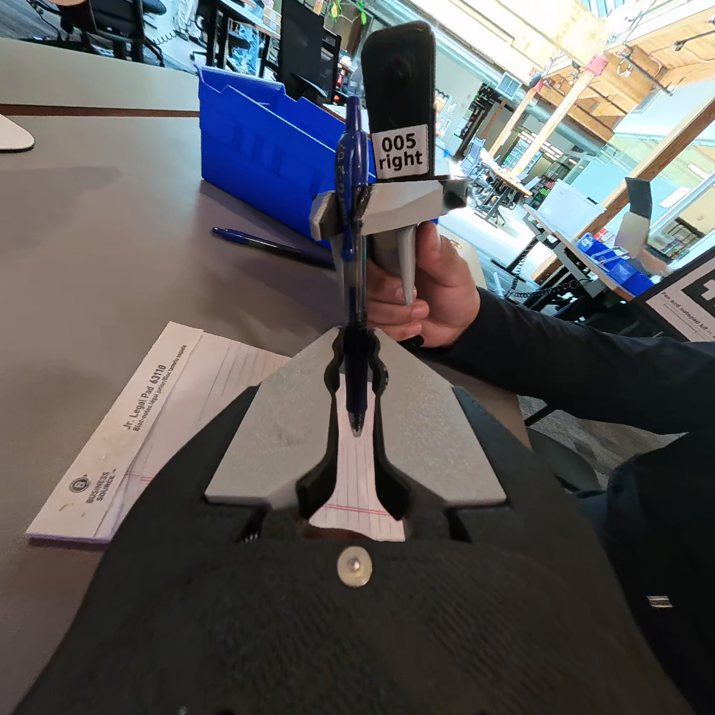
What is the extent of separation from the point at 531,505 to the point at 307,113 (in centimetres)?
57.5

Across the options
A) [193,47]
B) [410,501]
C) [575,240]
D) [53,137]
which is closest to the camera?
[410,501]

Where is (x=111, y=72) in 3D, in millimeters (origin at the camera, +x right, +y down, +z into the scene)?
(-373, -432, 456)

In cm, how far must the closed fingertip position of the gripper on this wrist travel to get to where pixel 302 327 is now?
12.0

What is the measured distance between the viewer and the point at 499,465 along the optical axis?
7.1 centimetres

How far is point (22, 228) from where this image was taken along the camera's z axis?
0.20m

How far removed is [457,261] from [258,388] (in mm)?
178

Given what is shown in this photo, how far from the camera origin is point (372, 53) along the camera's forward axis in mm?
181

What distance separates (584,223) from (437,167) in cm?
173.1

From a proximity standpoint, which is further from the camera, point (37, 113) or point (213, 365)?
point (37, 113)

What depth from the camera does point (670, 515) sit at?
12.05 inches

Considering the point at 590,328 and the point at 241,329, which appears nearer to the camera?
the point at 241,329

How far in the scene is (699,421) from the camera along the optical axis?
0.33m

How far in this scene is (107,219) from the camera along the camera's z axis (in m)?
0.24

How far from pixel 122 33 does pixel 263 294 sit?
3.22 meters

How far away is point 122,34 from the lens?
2068 millimetres

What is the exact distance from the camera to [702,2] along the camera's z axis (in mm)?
3241

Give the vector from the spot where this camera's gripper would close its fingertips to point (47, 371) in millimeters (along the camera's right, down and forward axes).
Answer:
(-159, 22, 1)

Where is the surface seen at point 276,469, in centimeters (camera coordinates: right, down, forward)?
(-1.9, 2.6, 7.0)

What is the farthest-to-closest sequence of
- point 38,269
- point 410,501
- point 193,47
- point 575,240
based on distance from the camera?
point 193,47 > point 575,240 > point 38,269 > point 410,501

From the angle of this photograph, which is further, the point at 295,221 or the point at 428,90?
the point at 295,221

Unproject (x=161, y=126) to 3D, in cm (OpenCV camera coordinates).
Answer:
(-26.9, -31.7, 41.1)

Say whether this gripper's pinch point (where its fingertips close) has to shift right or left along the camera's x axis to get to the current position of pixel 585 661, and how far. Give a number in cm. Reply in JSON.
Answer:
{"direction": "right", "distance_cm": 3.1}

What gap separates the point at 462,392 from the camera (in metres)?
0.09

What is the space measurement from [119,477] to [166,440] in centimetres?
2.4

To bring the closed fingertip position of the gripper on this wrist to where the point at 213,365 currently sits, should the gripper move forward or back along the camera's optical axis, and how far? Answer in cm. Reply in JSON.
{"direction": "forward", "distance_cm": 4.5}
